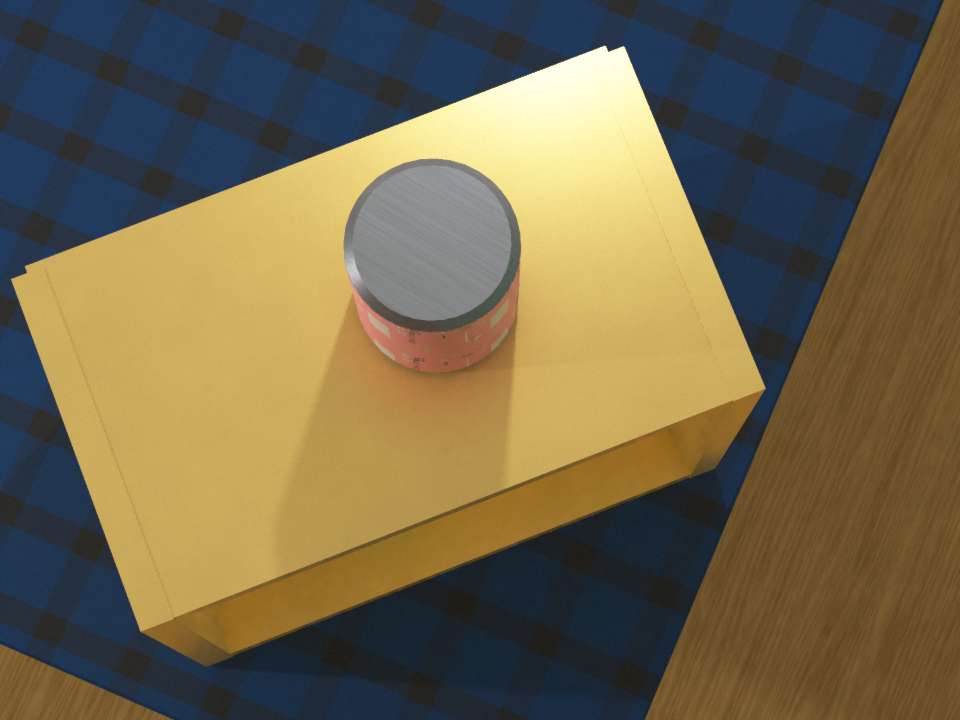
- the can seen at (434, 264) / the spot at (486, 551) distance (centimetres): 38
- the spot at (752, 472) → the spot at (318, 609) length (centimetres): 93
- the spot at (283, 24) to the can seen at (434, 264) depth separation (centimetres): 42
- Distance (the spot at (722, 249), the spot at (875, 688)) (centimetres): 89
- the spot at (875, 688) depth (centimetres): 229
